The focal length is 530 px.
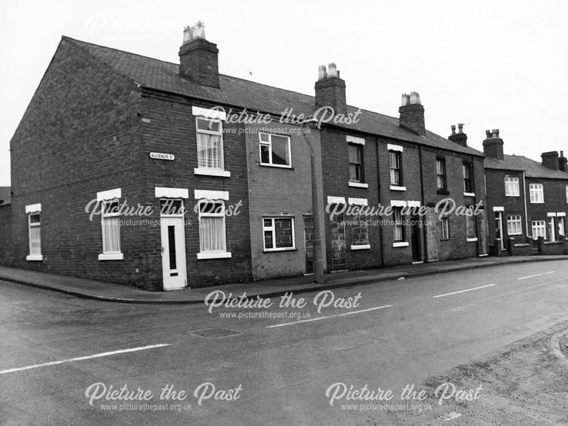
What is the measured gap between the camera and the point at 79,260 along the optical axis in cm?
1875

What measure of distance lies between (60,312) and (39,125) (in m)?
11.4

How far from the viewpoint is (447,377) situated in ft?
21.7

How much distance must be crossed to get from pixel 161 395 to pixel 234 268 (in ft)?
41.5

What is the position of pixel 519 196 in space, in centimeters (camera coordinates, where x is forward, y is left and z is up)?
(4118, -1837, 126)

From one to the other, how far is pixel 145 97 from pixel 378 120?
56.0 feet

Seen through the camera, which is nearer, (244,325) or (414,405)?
(414,405)

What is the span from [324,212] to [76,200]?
10.0 meters

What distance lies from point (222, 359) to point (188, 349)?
0.92 meters

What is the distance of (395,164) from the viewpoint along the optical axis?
27637mm

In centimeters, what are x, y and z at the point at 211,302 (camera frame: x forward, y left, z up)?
(1427, 195, -243)

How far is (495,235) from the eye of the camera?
38522 millimetres

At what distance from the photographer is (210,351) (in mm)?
8040

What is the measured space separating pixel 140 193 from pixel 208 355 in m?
9.46

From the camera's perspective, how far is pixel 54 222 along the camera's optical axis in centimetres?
2001

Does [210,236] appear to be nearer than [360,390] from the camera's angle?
No

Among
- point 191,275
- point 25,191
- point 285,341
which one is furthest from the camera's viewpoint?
point 25,191

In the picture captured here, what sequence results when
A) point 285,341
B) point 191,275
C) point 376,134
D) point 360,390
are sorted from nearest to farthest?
point 360,390
point 285,341
point 191,275
point 376,134

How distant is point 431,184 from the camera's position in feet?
97.7

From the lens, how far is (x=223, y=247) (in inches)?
725

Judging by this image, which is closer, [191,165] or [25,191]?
[191,165]

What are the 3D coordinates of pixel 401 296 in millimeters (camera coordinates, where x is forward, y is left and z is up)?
(14740, -3271, -2336)

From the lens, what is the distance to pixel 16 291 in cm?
1594
